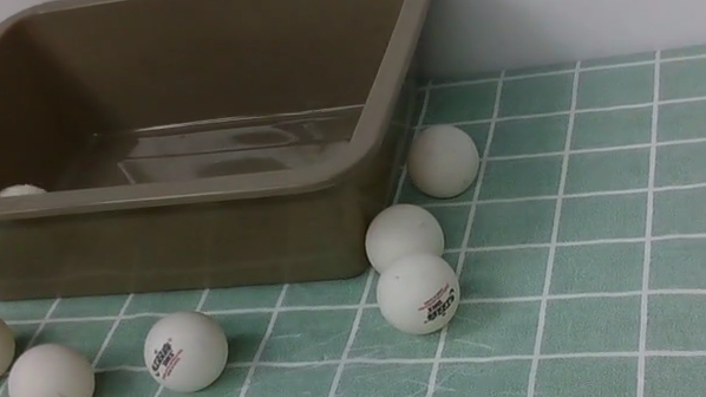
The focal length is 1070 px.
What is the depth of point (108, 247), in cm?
57.6
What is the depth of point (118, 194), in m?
0.528
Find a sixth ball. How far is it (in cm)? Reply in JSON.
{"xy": [443, 161], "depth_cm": 58.6}
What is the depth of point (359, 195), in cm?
52.7
